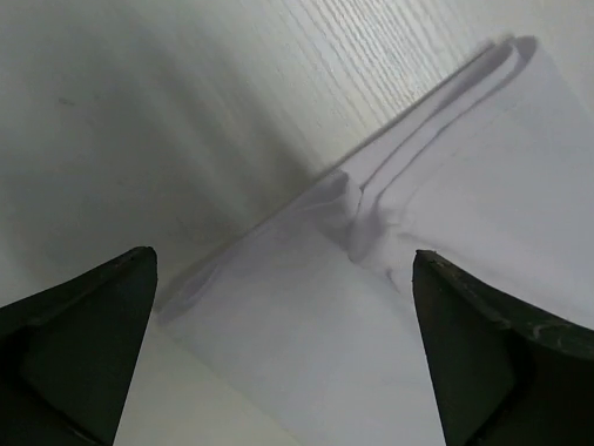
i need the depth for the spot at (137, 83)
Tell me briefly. In this image, the depth of the spot at (137, 83) is roughly 180 millimeters.
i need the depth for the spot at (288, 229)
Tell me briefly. In this image, the depth of the spot at (288, 229) is roughly 212 millimeters.
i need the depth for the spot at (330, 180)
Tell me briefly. In this image, the depth of the spot at (330, 180) is roughly 204 millimeters.
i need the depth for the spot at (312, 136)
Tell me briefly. In this image, the depth of the spot at (312, 136) is roughly 196 millimeters.
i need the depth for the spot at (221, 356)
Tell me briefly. In this image, the depth of the spot at (221, 356) is roughly 238 millimeters.
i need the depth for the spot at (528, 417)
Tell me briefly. In this image, the depth of the spot at (528, 417) is roughly 74 millimeters.
